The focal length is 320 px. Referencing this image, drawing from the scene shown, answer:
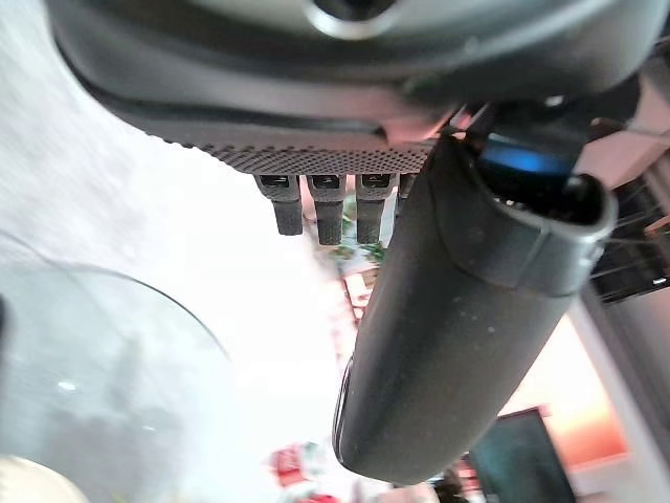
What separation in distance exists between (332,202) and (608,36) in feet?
0.394

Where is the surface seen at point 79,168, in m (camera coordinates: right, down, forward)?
(-0.689, -0.246, 0.806)

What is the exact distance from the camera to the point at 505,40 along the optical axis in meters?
0.040

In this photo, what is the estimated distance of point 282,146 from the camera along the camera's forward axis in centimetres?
6.7

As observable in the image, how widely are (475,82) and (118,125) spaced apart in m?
1.263

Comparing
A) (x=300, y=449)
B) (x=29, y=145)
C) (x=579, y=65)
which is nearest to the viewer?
(x=579, y=65)

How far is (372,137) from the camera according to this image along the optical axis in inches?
2.38

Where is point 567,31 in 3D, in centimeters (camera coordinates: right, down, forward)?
(2.6, -2.8, 3.8)

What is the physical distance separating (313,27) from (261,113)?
0.017m

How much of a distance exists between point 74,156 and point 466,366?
107.1 cm

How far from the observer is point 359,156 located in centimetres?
7.5

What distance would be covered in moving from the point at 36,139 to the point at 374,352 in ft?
3.302

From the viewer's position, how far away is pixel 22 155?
0.676 metres

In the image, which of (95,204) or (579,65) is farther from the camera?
(95,204)

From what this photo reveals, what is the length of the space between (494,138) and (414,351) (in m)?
0.046

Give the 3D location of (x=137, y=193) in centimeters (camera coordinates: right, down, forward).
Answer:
(-65.0, -21.9, 97.4)

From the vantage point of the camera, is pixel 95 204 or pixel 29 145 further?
pixel 95 204

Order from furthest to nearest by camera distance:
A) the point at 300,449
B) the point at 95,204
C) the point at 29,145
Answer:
the point at 95,204 > the point at 29,145 > the point at 300,449

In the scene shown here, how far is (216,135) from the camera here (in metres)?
0.063

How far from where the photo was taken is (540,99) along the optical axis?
4.7 centimetres

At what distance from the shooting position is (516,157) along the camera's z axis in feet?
0.171

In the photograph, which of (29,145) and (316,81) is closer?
(316,81)

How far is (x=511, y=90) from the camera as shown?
46 millimetres
